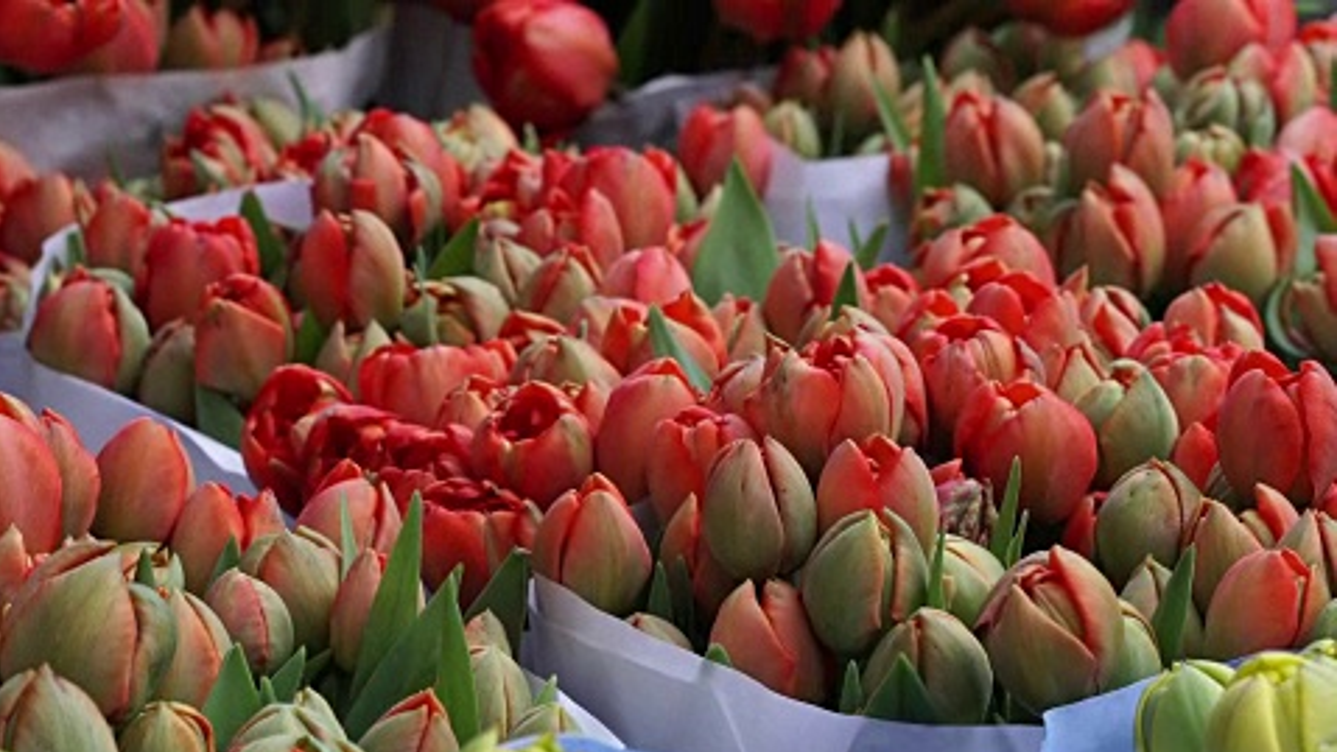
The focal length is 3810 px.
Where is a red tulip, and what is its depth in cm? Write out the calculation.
Pixel: (1030, 443)
Endpoints: (971, 392), (1083, 493)
Size in pixels = sqrt((1083 - 971)^2 + (493 - 392)^2) = 151 px
Real size ≈ 4.4 cm
Distance from the camera = focal length * real size / size in pixels = 3810 * 4.4 / 151 = 111.0 cm
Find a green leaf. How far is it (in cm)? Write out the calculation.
Pixel: (392, 596)
Endpoints: (359, 697), (420, 496)
Size in pixels = sqrt((420 - 359)^2 + (697 - 496)^2) = 210 px
Real size ≈ 5.7 cm
Distance from the camera = focal length * real size / size in pixels = 3810 * 5.7 / 210 = 103.4 cm
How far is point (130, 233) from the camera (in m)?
1.41
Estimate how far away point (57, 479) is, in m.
1.06
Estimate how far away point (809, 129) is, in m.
1.58
